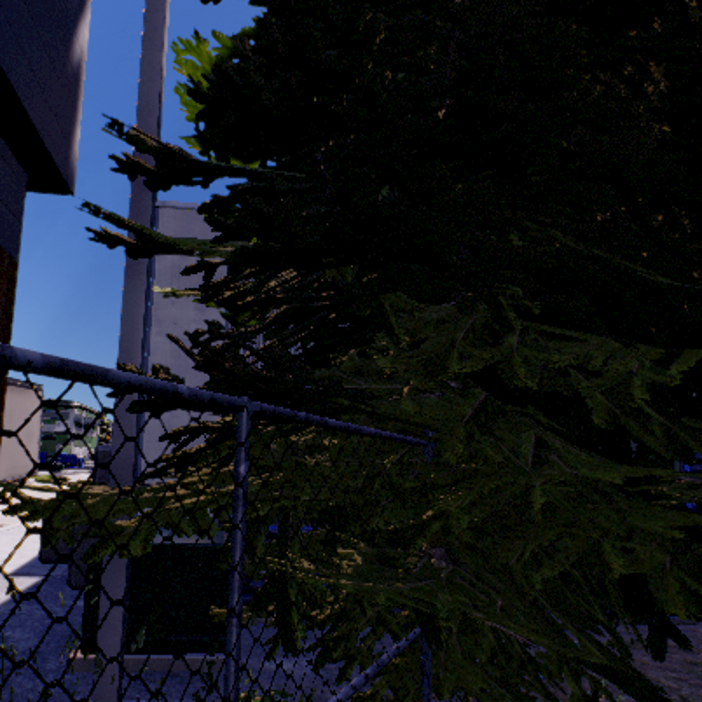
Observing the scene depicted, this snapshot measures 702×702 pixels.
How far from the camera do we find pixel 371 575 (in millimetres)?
1914

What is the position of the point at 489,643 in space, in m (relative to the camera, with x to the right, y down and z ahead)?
(0.88, 1.88, 3.50)

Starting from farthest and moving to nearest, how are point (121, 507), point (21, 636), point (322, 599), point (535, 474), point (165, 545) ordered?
point (21, 636)
point (165, 545)
point (121, 507)
point (322, 599)
point (535, 474)

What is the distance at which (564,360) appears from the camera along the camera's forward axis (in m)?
2.95

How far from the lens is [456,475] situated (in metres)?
2.75

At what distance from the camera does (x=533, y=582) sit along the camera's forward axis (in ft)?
7.23

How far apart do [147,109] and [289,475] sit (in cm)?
335

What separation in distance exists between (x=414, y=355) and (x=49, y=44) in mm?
2457

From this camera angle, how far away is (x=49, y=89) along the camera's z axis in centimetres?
279

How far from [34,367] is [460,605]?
1.50 meters

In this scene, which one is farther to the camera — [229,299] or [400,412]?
[229,299]

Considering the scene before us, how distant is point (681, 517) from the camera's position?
2.75 metres

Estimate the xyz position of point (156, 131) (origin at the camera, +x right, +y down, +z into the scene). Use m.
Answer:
(-1.58, -1.74, 4.54)

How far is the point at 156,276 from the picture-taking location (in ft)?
22.7

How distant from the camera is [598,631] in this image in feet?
7.76

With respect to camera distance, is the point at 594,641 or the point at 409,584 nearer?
the point at 409,584

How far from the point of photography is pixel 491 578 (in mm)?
2115

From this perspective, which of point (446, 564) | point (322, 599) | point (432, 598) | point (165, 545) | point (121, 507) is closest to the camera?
point (432, 598)

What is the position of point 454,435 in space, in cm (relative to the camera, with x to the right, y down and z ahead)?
(51, 44, 281)

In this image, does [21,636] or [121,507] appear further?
[21,636]

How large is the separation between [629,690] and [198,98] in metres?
3.00

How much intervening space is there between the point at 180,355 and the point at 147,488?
10.6ft

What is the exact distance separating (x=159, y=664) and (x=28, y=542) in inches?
308
